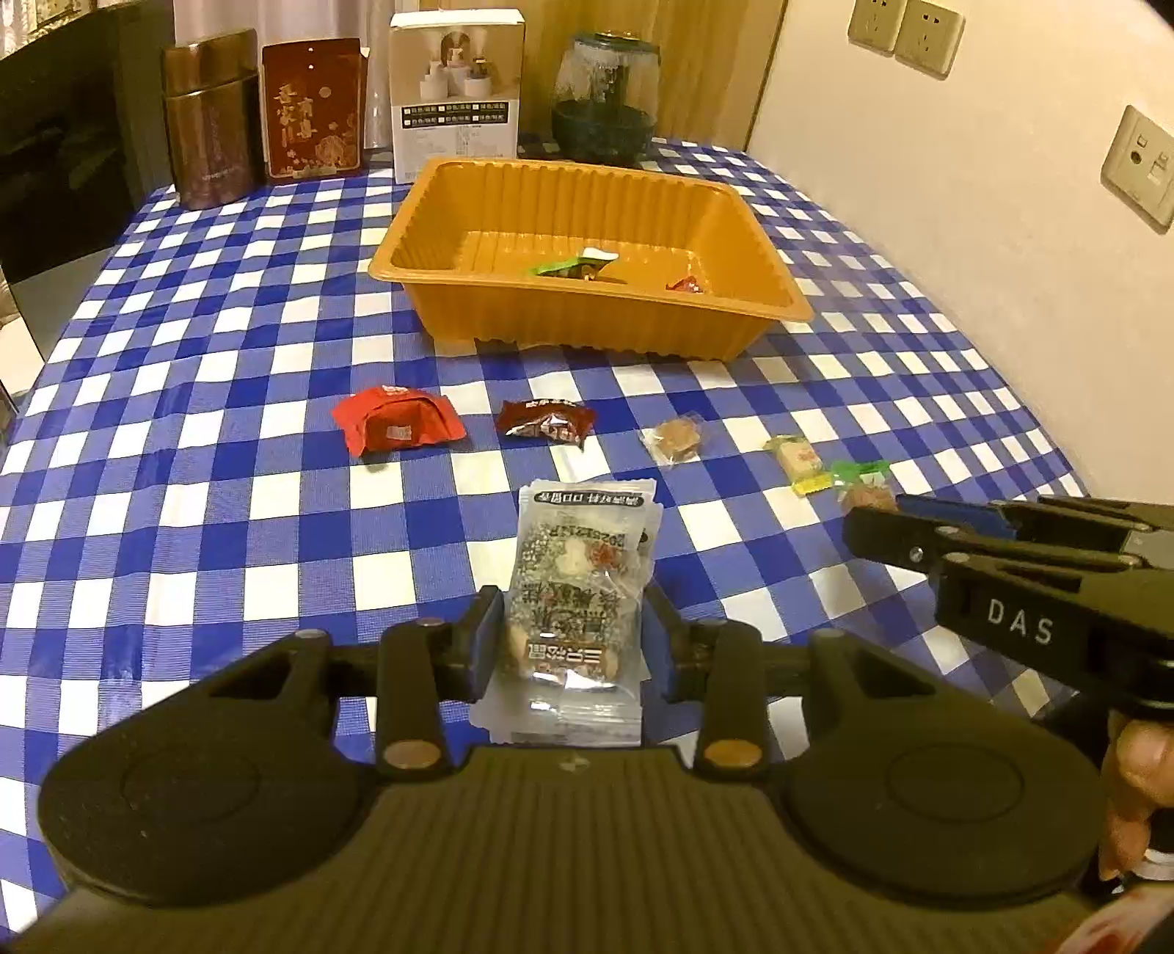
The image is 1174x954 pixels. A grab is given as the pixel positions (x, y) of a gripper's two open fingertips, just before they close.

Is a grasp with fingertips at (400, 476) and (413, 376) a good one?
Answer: Yes

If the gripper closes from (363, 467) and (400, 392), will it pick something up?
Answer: Yes

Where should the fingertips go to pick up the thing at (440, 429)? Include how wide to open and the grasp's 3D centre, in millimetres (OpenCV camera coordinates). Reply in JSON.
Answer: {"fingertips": [[395, 378], [395, 481]], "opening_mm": 78, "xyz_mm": [-96, -21, 288]}

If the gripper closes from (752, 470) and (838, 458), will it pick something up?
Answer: Yes

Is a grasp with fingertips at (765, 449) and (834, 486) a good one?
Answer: No

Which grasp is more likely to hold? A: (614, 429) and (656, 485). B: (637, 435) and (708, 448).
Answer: B

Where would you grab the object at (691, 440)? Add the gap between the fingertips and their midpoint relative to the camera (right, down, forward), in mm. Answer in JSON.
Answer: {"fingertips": [[657, 415], [697, 467]], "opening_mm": 42, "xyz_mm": [61, -13, 312]}

